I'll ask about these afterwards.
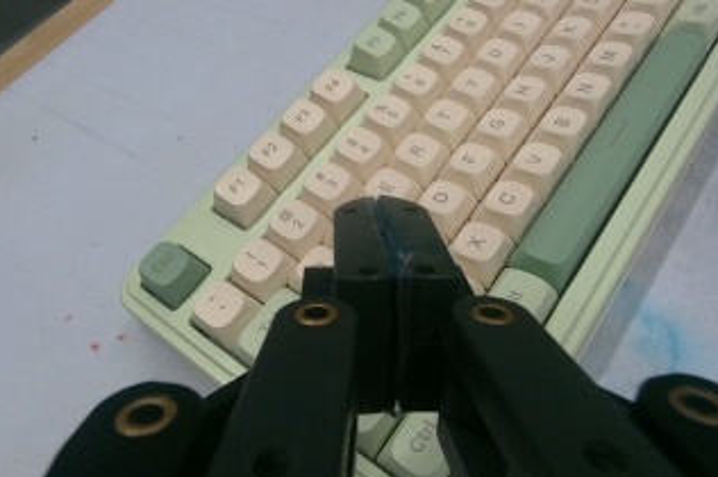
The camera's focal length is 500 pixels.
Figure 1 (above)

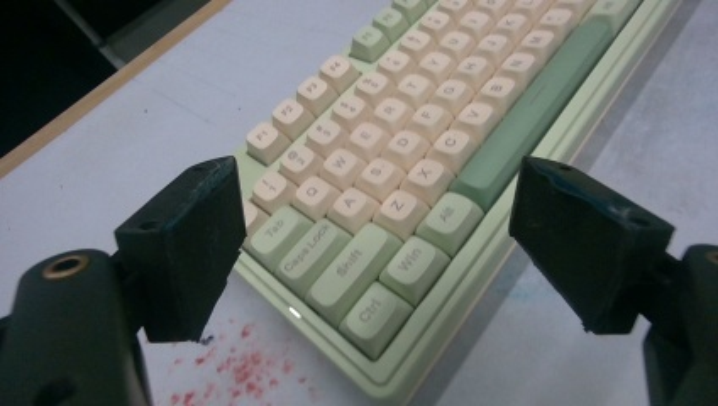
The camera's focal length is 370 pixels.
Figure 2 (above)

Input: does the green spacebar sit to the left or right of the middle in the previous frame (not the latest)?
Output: right
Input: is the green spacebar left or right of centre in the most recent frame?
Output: right
